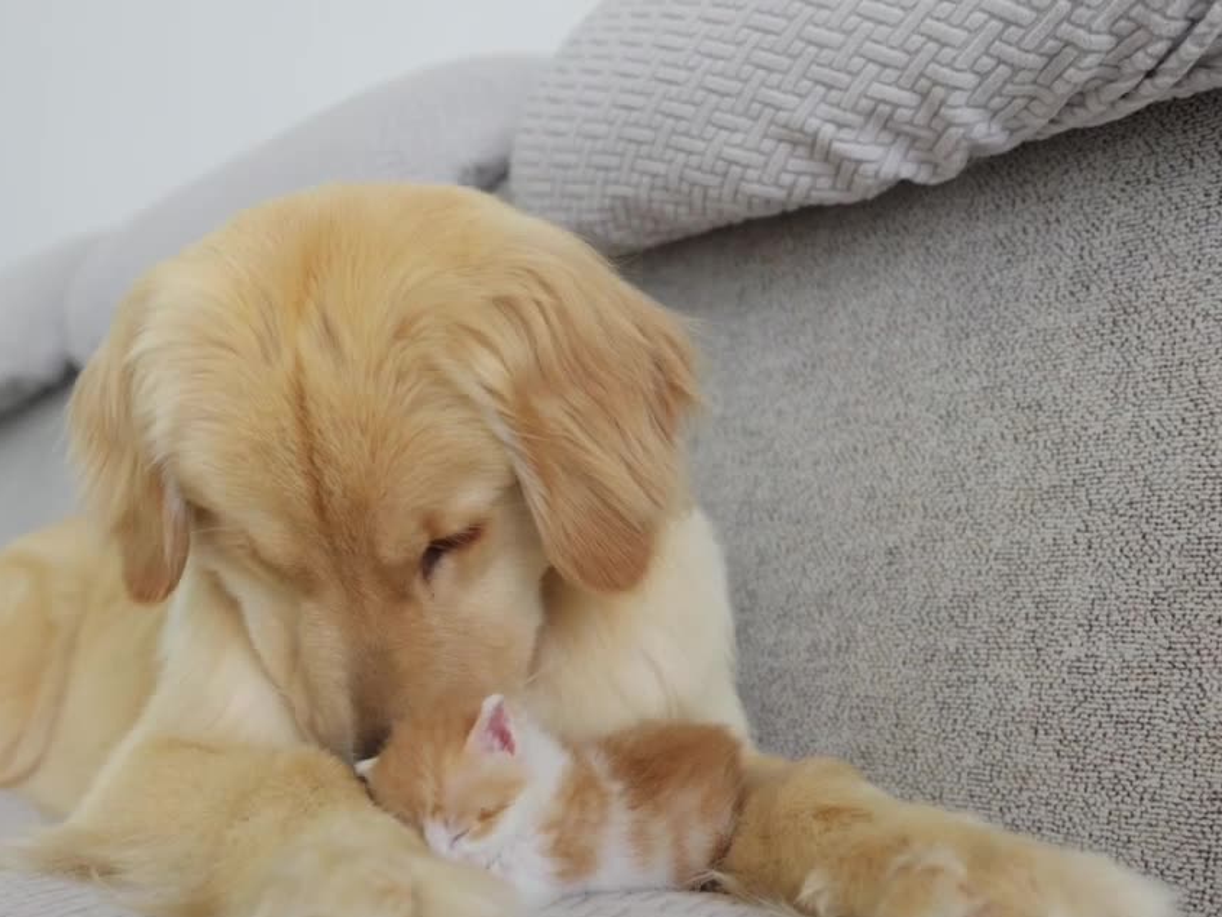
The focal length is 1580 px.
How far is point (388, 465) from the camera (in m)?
0.61
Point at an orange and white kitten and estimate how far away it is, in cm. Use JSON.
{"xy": [563, 800], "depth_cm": 60.8}
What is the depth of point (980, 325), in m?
0.72
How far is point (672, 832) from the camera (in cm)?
61.3
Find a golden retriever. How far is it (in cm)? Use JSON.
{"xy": [369, 587], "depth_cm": 63.6}
